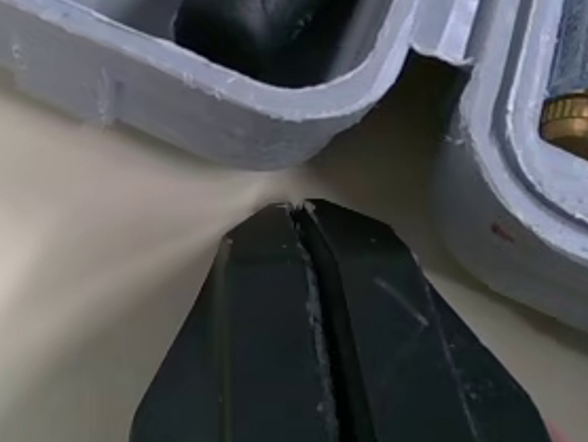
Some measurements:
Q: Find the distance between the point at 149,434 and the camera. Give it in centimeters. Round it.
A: about 6 centimeters
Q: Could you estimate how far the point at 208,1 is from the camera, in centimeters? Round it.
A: about 9 centimeters
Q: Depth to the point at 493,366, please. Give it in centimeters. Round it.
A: about 7 centimeters
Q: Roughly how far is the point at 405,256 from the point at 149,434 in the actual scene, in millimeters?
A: about 28 millimeters
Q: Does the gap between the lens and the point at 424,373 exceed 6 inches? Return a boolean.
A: false
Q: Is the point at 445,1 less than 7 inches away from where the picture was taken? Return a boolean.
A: true
